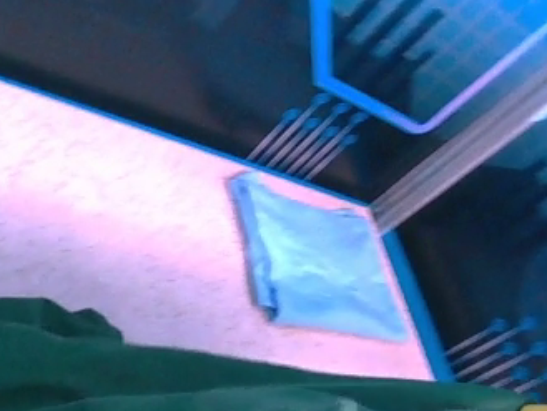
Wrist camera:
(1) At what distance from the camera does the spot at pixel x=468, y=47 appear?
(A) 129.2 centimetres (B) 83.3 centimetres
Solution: B
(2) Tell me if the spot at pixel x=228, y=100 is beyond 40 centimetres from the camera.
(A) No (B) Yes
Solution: B
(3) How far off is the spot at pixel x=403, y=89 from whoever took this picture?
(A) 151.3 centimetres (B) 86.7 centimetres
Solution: B
